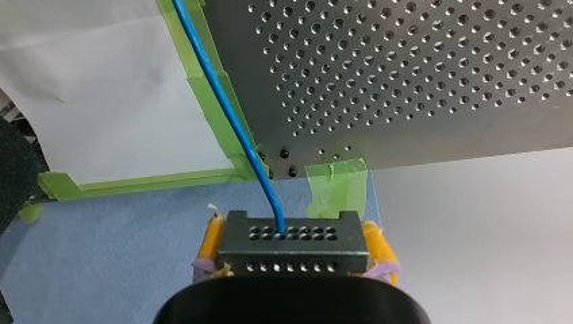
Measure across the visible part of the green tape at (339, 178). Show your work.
Actual span ≈ 6.8 cm
Edge pixels: (311, 189), (365, 189)
Apparent span = 365 - 311 = 54 px
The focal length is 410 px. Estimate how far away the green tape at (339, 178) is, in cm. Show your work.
Distance from the camera = focal length · actual span / apparent span = 410 · 6.8 / 54 = 51.6 cm
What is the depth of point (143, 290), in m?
0.692
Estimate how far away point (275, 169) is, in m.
0.489
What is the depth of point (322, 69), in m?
0.390
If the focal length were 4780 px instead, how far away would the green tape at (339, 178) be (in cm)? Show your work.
Distance from the camera = focal length · actual span / apparent span = 4780 · 6.8 / 54 = 601.9 cm
